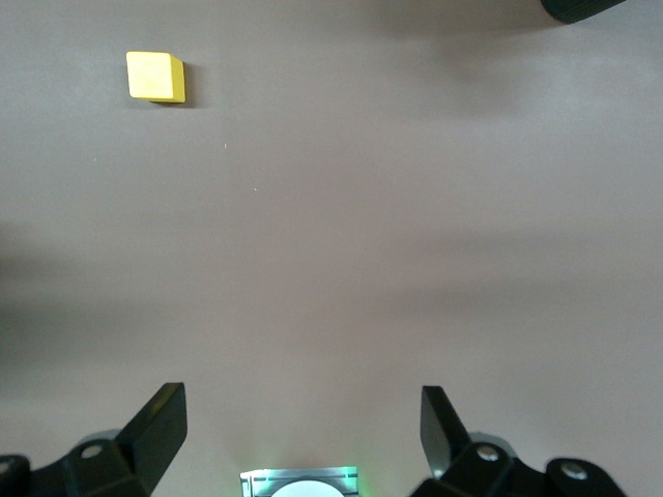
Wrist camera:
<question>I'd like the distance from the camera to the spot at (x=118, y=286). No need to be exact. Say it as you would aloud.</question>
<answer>Fifty-seven centimetres.</answer>
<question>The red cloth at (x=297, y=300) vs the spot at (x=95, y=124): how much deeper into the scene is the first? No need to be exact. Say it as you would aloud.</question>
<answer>No red cloth in view.</answer>
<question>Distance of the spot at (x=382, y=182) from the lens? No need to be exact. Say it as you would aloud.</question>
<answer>Fifty-five centimetres.</answer>
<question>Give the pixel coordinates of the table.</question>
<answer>(x=300, y=430)</answer>
